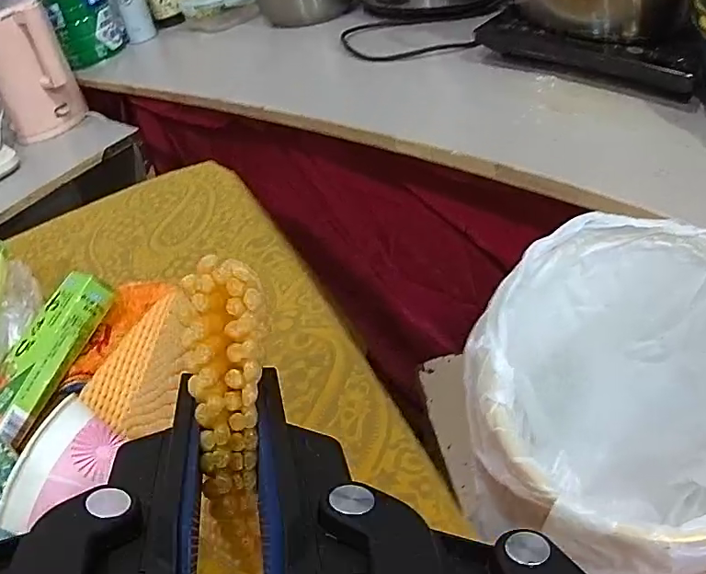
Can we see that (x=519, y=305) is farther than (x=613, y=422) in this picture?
No

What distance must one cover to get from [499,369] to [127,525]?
0.282 metres

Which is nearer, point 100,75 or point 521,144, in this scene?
point 521,144

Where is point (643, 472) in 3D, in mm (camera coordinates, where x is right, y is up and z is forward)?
(280, -172, 466)

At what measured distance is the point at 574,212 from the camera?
48.2 centimetres

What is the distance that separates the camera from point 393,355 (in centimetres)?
96.7

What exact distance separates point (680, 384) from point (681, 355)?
0.094ft

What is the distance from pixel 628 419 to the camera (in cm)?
48.8

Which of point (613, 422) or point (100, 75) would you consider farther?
point (100, 75)

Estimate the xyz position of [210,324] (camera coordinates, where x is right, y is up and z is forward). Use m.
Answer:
(-0.028, -0.008, 0.111)

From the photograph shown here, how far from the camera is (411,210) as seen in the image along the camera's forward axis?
29.19 inches

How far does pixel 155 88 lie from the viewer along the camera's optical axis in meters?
0.777

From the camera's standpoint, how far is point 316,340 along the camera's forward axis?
0.399 meters

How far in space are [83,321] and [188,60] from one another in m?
0.619

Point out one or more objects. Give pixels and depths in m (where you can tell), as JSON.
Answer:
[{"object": "white-lined bin", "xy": [650, 416], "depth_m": 0.470}, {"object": "orange foam net sleeve", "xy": [222, 370]}]

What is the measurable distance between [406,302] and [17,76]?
0.736 m

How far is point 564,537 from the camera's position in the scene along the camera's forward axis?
269mm

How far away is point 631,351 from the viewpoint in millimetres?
459
